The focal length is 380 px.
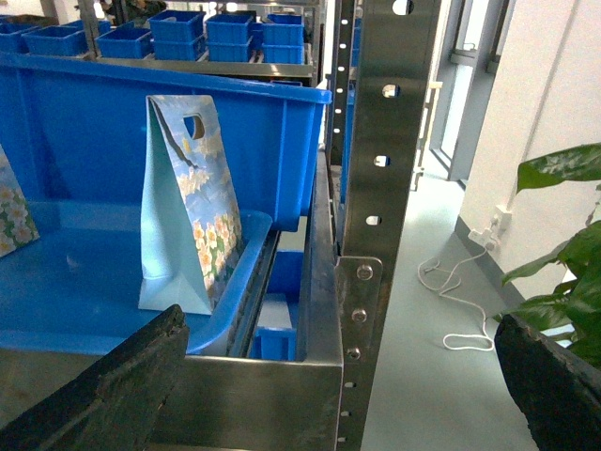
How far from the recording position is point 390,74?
0.250 metres

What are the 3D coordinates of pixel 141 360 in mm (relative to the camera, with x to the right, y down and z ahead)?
(-34, 26, 76)

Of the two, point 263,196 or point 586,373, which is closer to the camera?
point 586,373

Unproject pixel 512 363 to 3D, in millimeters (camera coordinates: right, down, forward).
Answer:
(50, 32, 91)

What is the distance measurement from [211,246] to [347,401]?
9.19 inches

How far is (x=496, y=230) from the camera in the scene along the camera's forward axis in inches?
64.48

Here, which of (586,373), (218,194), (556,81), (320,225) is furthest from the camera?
(556,81)

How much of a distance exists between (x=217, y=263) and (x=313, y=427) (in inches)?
5.47

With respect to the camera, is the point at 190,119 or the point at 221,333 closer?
the point at 221,333

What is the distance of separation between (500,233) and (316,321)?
5.330 feet

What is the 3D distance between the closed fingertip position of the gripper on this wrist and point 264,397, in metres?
0.136

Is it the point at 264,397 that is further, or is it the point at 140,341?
the point at 264,397

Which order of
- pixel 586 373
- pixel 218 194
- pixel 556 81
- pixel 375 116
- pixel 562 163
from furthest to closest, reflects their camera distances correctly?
1. pixel 556 81
2. pixel 562 163
3. pixel 218 194
4. pixel 375 116
5. pixel 586 373

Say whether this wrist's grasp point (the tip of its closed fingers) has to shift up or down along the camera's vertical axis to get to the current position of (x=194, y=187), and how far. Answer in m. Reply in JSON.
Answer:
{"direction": "up", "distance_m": 0.057}

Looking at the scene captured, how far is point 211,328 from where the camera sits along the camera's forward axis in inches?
8.82

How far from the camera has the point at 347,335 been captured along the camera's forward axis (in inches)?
14.10

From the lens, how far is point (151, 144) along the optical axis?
0.237 m

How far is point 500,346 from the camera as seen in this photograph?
9.7 centimetres

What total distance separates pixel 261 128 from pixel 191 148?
0.539ft

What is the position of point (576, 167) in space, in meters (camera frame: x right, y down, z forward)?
(0.590, -0.146, 0.826)

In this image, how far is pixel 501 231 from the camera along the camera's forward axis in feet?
5.337

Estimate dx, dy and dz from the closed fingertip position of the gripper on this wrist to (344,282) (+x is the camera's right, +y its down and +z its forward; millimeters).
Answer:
(22, 19, 227)

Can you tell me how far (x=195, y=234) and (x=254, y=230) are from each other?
14.1 cm

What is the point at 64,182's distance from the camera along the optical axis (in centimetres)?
44.4

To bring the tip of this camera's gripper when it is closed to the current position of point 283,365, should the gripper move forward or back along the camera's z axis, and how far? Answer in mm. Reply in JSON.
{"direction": "forward", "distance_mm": 106}

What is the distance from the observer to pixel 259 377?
210mm

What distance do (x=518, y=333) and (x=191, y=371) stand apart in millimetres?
176
